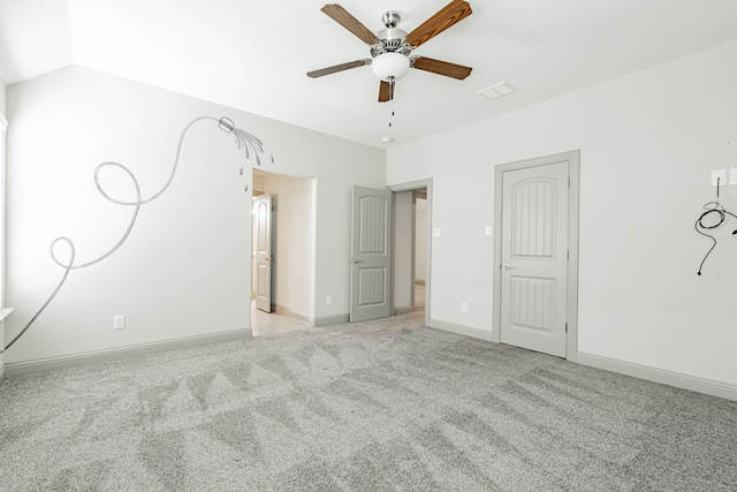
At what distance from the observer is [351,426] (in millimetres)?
2133

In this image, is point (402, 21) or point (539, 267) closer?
point (402, 21)

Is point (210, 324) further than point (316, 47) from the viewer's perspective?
Yes

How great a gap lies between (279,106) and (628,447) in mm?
4276

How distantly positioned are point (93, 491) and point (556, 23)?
3896 millimetres

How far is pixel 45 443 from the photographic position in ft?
6.32

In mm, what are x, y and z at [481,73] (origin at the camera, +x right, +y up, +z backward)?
(1054, 1606, -3123)

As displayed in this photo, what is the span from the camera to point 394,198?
5.66 meters

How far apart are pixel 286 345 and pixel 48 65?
336cm

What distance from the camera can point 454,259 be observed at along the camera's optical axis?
4594mm

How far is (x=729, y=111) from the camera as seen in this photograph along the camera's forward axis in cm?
264

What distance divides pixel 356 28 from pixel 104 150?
2724 mm

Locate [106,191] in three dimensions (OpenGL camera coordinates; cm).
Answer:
(-251, 52, -322)

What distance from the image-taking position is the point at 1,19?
2133 mm

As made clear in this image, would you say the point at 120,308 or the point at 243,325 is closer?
the point at 120,308

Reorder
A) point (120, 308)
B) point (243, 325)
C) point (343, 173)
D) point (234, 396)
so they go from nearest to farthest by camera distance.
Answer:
point (234, 396) < point (120, 308) < point (243, 325) < point (343, 173)

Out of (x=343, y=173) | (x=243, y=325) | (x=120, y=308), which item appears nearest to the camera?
(x=120, y=308)

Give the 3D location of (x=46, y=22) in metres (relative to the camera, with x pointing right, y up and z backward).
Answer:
(-2.27, 1.57, -2.37)

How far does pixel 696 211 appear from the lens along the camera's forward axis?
2.77 m

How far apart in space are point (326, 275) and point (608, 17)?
13.0 feet

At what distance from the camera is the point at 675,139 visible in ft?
9.43

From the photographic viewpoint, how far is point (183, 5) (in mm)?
2285

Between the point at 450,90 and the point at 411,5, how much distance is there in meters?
1.34
